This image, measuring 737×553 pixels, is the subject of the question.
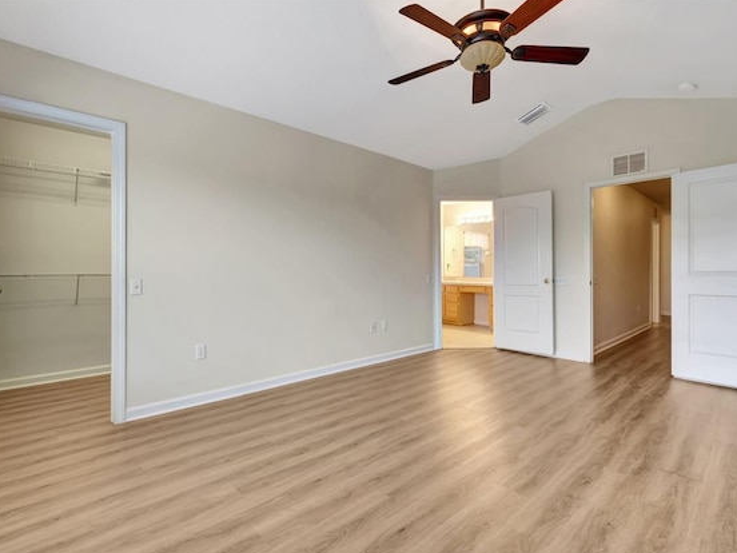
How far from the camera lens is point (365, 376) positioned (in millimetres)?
4073

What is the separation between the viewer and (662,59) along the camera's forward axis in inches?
118

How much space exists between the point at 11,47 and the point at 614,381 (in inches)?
214

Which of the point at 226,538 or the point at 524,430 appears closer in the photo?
the point at 226,538

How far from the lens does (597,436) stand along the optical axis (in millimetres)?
2509

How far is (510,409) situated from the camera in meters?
3.01

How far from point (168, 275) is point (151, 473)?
1495 millimetres

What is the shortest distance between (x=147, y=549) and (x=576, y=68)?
4306mm

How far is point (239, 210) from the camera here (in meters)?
3.49

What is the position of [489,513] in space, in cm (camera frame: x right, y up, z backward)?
(55, -108, -173)

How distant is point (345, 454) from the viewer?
233 cm

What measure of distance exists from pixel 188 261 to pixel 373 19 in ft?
7.43

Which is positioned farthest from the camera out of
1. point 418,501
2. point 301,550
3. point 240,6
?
point 240,6

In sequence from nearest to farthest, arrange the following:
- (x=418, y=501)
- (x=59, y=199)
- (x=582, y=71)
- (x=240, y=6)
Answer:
(x=418, y=501) → (x=240, y=6) → (x=582, y=71) → (x=59, y=199)

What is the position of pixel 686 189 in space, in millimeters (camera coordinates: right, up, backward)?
(3126, 856, -3691)

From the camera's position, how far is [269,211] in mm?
3682

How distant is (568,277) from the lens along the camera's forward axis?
15.1ft

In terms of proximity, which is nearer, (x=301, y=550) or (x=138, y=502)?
(x=301, y=550)

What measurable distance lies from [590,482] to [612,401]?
1.49 meters

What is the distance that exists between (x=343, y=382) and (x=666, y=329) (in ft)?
20.7

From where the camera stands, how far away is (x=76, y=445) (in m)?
2.53

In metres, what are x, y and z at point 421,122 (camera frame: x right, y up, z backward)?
(0.56, 1.61, -4.02)

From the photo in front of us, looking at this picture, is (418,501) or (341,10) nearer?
(418,501)
